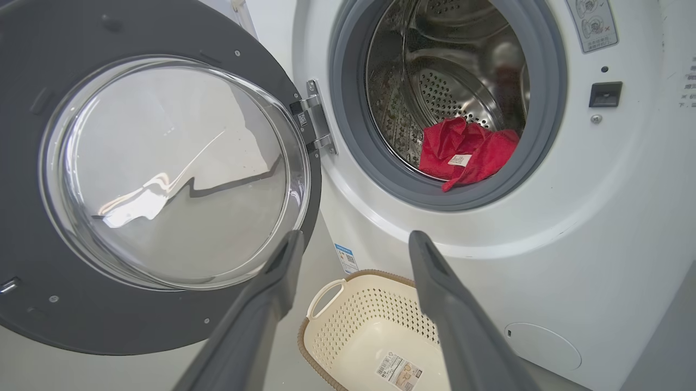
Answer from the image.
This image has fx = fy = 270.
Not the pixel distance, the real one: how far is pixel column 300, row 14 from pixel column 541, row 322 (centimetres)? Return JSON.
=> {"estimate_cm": 55.8}
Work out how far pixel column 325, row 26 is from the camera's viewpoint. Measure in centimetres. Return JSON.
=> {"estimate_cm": 37.3}
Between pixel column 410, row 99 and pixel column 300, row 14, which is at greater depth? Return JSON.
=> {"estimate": "pixel column 410, row 99"}
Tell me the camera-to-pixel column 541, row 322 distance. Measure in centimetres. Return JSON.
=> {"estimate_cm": 36.0}
